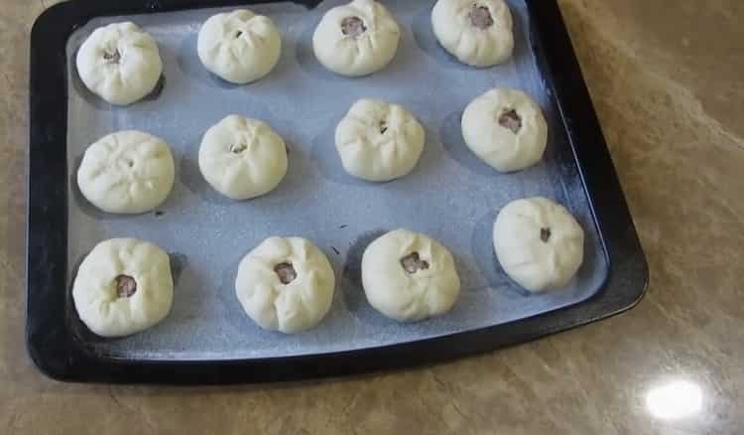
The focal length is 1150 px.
[request] Quick check: the raw dough bun seen at [118, 288] wider than 5 cm?
[reply] yes
[request] Quick check: the unbaked bun seen at [286, 285] wider than 3 cm?
[reply] yes
[request] How much is the distance from the unbaked bun seen at [286, 285] to the raw dough bun seen at [118, 288]? Round it. Reply in plain English.
[reply] Estimated: 12 cm.
